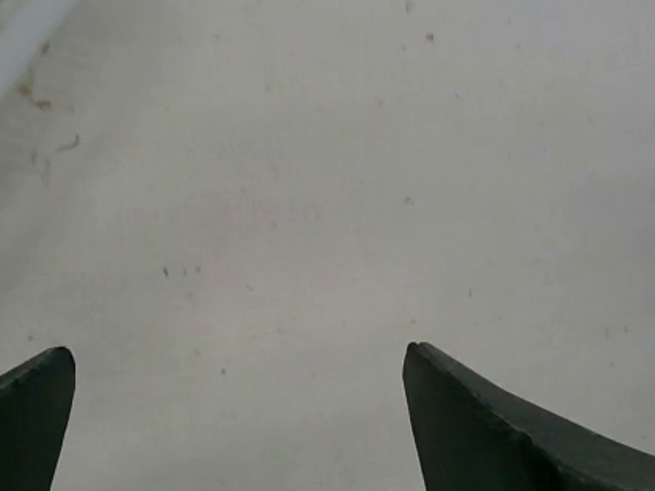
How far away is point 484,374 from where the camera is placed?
1.246ft

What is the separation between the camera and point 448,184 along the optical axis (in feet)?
1.340

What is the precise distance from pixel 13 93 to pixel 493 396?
0.322m

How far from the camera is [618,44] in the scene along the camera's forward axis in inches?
19.43

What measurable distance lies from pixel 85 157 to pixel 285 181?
116mm

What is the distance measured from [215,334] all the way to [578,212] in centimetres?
26.5

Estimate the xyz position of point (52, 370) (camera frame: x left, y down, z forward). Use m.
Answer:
(0.059, 0.027, 0.126)

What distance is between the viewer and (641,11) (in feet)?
1.681

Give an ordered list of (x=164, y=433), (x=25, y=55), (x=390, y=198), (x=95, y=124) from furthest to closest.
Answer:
(x=390, y=198) → (x=95, y=124) → (x=164, y=433) → (x=25, y=55)

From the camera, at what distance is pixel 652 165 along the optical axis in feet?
1.543

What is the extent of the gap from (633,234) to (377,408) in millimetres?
232

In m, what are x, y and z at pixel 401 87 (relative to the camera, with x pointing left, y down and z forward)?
(-0.049, -0.106, 0.417)

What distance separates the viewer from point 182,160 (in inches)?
13.89

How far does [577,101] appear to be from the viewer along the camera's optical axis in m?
0.464

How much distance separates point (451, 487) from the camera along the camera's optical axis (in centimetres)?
11.5

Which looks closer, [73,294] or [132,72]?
[73,294]

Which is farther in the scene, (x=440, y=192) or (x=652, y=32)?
(x=652, y=32)

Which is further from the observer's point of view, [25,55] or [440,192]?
[440,192]

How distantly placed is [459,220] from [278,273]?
0.127 metres

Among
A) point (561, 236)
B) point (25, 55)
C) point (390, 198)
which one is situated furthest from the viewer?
point (561, 236)

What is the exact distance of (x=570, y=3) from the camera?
490mm

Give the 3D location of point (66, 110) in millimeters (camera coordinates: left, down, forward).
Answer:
(149, -77, 338)

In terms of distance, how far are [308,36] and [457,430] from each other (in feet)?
1.117
